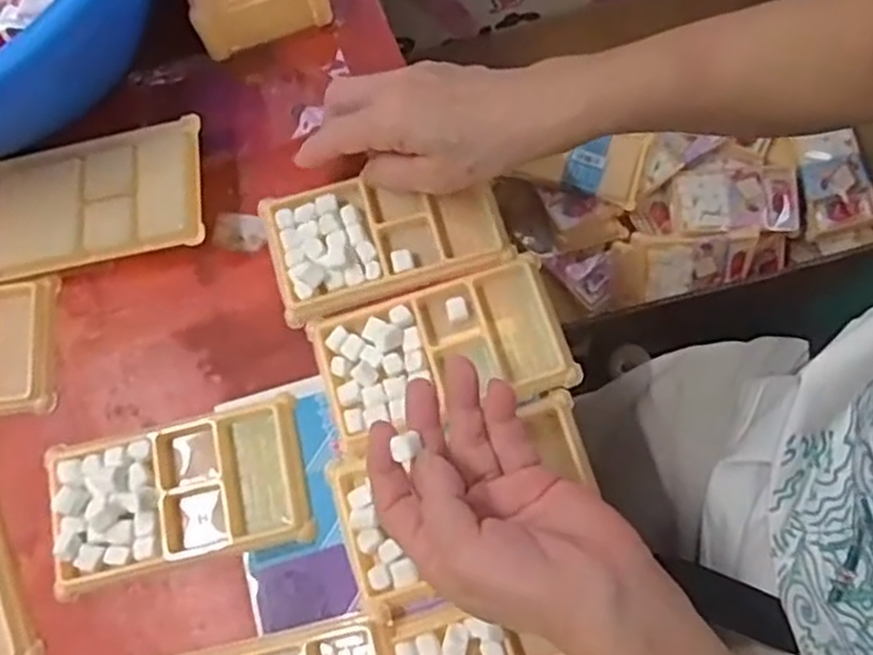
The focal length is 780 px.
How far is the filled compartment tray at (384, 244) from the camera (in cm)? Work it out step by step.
Endpoints: (272, 266), (499, 209)
Real size: about 13.8 cm
Size in pixels = sqrt((499 - 272)^2 + (266 - 209)^2) = 234 px
Depth = focal length * real size / size in pixels = 780 * 13.8 / 234 = 46.0 cm
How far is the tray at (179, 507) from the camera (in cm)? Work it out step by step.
Endpoints: (50, 524), (303, 464)
Real size: about 14.0 cm
Size in pixels = sqrt((303 - 50)^2 + (524 - 464)^2) = 260 px
Depth = focal length * real size / size in pixels = 780 * 14.0 / 260 = 42.0 cm
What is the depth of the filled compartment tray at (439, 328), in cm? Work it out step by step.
Endpoints: (325, 390), (557, 318)
Real size: about 13.7 cm
Size in pixels = sqrt((557 - 325)^2 + (390 - 318)^2) = 243 px
Depth = focal length * real size / size in pixels = 780 * 13.7 / 243 = 44.0 cm
